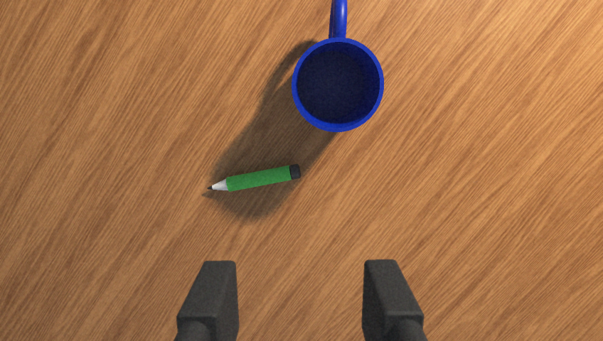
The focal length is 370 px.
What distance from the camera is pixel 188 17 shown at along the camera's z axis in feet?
1.051

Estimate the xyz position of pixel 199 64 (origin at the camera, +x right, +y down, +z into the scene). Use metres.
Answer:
(-0.092, -0.096, 0.329)

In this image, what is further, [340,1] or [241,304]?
[241,304]

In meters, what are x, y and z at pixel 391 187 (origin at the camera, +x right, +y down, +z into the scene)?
(0.087, 0.017, 0.354)

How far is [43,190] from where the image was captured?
0.358m

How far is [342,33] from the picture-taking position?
0.259 m

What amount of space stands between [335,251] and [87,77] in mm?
287

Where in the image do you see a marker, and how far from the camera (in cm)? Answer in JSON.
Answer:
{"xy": [258, 178], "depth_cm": 33.9}

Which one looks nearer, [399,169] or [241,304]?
[399,169]

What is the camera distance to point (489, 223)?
0.362 metres

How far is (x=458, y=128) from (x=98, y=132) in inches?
13.29

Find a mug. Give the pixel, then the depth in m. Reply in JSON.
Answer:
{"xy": [338, 79], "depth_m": 0.327}

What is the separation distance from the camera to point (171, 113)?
0.340 meters

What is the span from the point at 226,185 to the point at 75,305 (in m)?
0.218

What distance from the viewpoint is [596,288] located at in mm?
377

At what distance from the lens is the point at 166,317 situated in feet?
1.277

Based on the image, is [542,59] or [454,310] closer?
[542,59]

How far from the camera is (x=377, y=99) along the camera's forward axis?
0.853 feet

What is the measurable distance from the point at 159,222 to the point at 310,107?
0.616 ft
